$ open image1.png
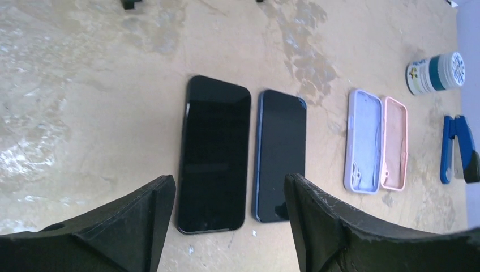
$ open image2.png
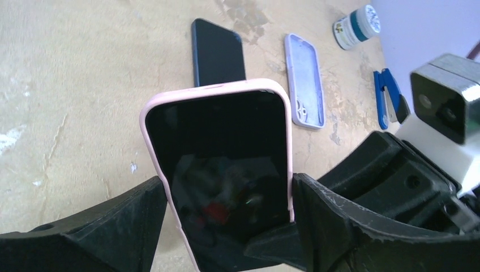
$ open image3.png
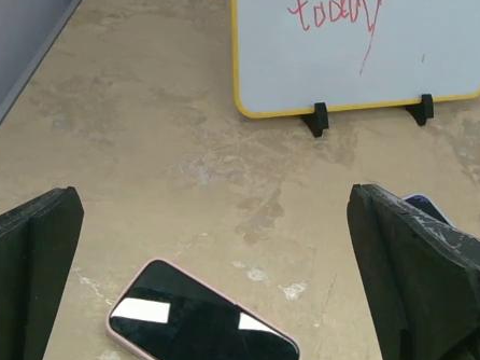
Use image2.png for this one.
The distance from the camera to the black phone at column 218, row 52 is 28.5 centimeters.
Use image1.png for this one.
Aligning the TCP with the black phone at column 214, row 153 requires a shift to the left.
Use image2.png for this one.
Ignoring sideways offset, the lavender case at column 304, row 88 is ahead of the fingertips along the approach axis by 24.2 centimeters.
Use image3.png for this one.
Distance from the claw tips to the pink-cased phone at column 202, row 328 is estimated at 26.3 centimeters.
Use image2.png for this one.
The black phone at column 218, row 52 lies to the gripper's left.
